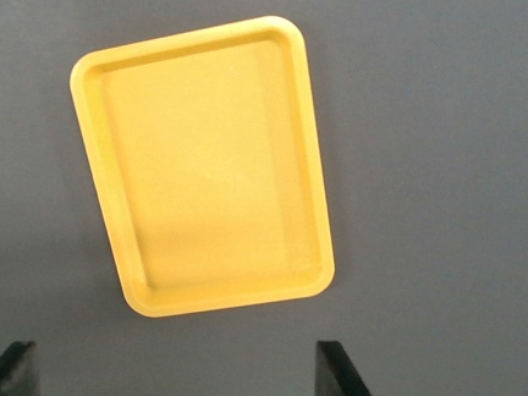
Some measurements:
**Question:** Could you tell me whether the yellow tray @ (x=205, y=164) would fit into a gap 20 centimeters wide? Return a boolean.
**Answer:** False

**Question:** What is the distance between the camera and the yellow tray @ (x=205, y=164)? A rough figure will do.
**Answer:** Roughly 58 centimeters.

